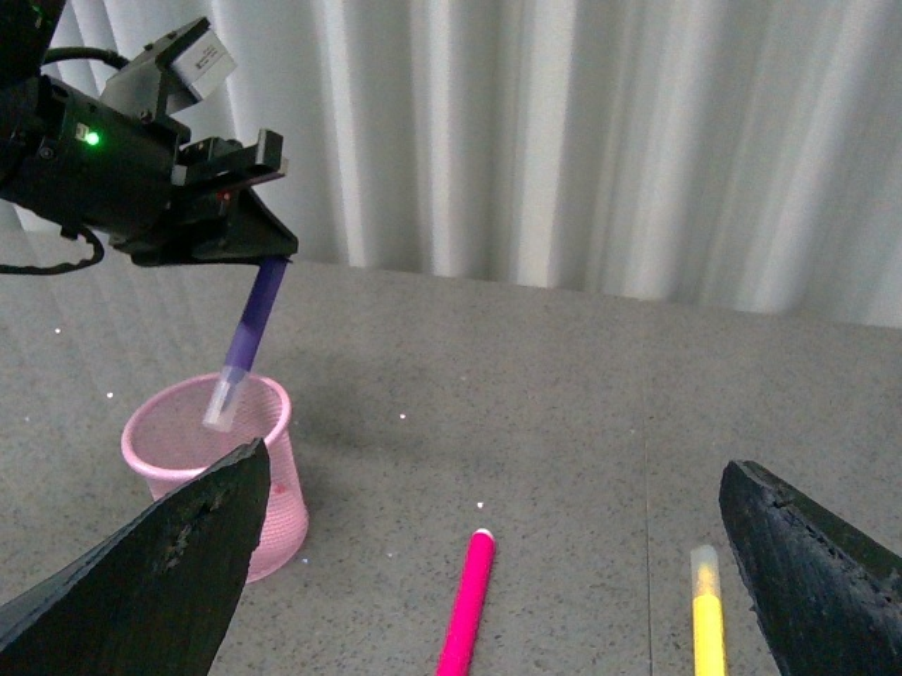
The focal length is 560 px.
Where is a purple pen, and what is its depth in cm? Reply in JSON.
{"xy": [248, 334], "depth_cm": 31.9}
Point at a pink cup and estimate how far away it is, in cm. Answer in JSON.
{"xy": [167, 444], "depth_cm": 33.2}
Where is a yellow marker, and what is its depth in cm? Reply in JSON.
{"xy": [706, 576], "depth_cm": 32.5}
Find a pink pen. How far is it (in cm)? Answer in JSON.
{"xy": [474, 580], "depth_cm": 32.3}
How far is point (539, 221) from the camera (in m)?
0.64
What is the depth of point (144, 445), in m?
0.31
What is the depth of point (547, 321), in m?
0.60
